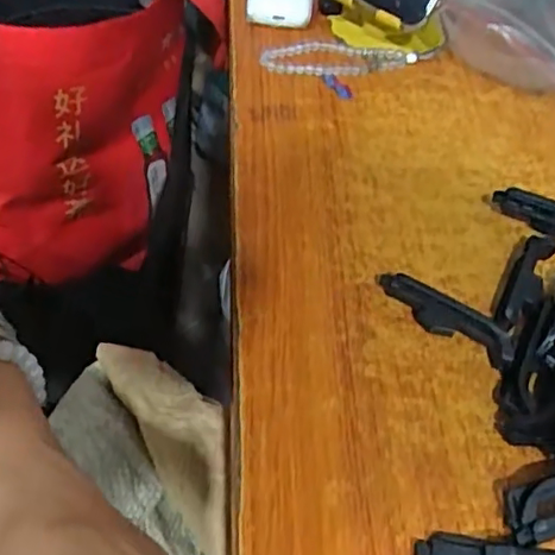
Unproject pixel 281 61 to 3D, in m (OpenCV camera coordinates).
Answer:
(0.003, -0.158, 0.492)

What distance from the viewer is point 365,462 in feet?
1.02

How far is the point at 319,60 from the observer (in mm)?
494

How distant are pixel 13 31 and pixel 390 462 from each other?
40.7 cm

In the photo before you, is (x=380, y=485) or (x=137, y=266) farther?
(x=137, y=266)

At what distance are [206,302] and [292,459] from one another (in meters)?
0.82

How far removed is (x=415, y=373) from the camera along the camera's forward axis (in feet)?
1.12

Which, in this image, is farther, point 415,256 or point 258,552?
point 415,256

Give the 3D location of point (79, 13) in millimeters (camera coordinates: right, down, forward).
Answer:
(-173, -230, 582)

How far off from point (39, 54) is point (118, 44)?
7.4 centimetres

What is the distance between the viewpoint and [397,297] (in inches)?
14.30

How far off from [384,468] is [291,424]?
0.05 meters

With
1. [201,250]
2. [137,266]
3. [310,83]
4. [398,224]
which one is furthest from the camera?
[201,250]

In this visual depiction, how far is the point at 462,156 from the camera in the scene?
448 millimetres

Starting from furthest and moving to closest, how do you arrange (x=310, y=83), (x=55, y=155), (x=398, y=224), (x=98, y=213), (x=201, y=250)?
(x=201, y=250)
(x=98, y=213)
(x=55, y=155)
(x=310, y=83)
(x=398, y=224)

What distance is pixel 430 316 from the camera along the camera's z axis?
1.162 ft

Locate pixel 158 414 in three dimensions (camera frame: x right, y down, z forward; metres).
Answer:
(-0.069, 0.079, 0.397)

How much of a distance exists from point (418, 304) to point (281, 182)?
11.6 centimetres

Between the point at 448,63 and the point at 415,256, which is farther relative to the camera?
the point at 448,63

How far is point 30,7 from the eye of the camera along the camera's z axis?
0.59 m

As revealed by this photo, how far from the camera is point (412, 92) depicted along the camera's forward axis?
0.49 meters

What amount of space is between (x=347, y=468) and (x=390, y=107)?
10.59 inches

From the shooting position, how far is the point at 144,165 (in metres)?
0.70
